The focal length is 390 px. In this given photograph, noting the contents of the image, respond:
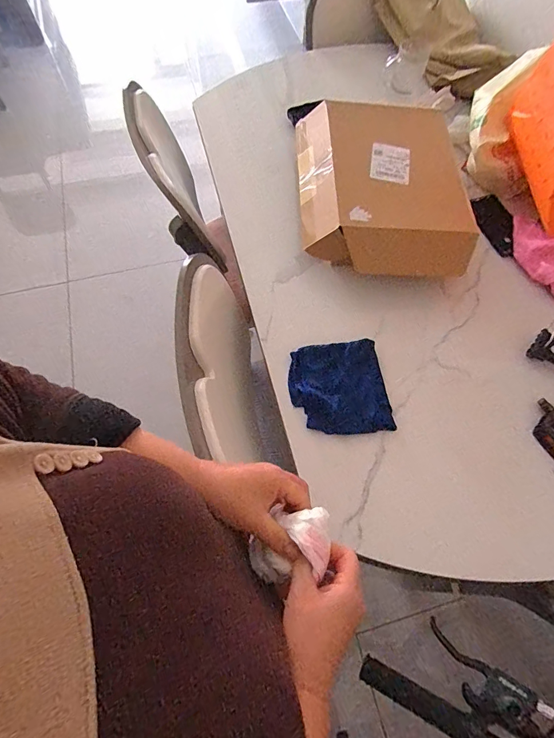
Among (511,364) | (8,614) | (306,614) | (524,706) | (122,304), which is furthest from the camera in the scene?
(122,304)

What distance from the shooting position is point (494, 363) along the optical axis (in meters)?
0.676

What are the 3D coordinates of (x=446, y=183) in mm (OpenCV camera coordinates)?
(350, -382, 792)

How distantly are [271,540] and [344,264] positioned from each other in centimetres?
52.6

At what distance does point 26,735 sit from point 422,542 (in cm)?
52.1

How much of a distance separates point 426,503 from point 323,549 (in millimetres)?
284

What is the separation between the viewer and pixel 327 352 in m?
0.655

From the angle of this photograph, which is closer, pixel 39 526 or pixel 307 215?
pixel 39 526

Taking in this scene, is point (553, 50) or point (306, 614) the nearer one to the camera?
point (306, 614)

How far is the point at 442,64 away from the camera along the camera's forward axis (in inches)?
37.76

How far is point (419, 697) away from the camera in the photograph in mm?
483

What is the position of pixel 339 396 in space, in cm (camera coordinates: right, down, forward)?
(10.2, 4.4, 62.9)

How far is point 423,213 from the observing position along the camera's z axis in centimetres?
79.1

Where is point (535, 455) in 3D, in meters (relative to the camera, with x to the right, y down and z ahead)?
(0.410, 0.136, 0.613)

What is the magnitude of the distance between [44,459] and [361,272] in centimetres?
60.9

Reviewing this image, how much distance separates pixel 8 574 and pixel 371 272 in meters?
0.670

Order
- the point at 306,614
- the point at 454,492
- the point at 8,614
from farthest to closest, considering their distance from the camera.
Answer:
the point at 454,492
the point at 306,614
the point at 8,614

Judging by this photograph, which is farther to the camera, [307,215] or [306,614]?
[307,215]

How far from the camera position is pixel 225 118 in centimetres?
108.1

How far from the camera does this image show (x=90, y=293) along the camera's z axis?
5.517ft

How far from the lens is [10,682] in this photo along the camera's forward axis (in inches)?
6.11

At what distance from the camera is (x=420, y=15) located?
3.293 ft

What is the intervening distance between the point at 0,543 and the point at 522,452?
26.77 inches
